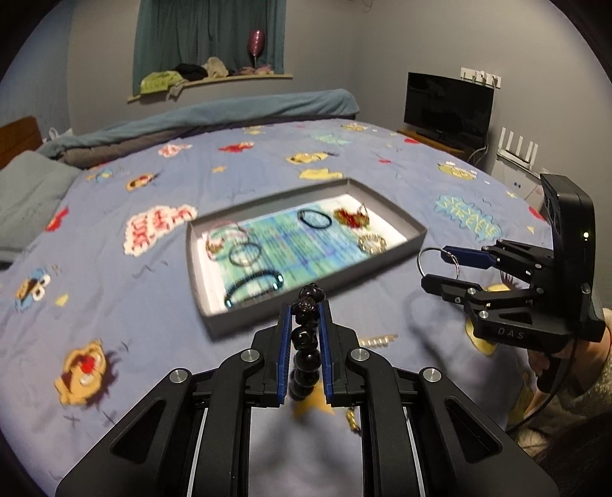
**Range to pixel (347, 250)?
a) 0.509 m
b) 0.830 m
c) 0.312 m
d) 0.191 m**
c

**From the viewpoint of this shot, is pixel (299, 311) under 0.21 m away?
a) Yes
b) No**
a

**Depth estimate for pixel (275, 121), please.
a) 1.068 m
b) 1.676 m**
a

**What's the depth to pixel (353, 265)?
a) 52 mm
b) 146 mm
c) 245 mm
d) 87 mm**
c

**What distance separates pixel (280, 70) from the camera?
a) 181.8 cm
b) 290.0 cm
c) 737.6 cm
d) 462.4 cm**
a

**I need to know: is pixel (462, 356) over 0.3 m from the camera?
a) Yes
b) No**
b

